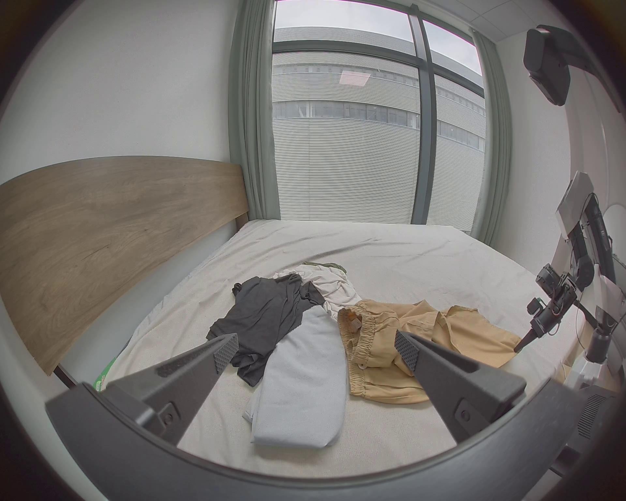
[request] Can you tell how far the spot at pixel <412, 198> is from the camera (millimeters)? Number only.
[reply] 1472
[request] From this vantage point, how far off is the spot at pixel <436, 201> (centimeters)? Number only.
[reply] 138.6
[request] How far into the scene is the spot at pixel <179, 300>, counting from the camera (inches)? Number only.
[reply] 17.4
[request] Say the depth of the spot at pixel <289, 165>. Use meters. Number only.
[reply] 1.354
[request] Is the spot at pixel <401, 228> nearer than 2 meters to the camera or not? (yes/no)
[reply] yes
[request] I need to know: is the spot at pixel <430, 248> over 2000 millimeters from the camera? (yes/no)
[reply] no
